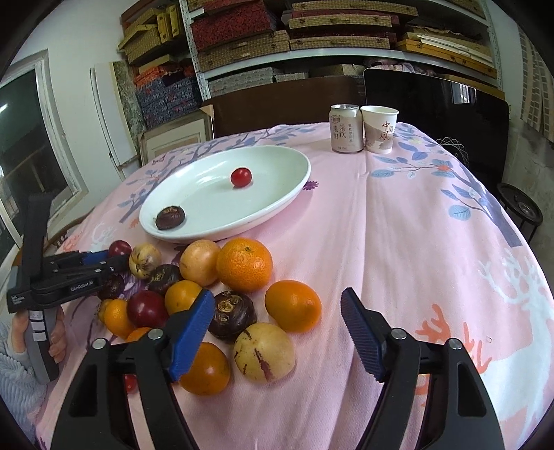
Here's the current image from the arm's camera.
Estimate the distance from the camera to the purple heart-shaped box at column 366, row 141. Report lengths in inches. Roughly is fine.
Not in frame.
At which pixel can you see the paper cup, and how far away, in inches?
column 379, row 129, 12 inches
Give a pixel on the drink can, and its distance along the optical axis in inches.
column 345, row 129, 13 inches
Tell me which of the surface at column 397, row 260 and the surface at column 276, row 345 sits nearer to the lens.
surface at column 276, row 345
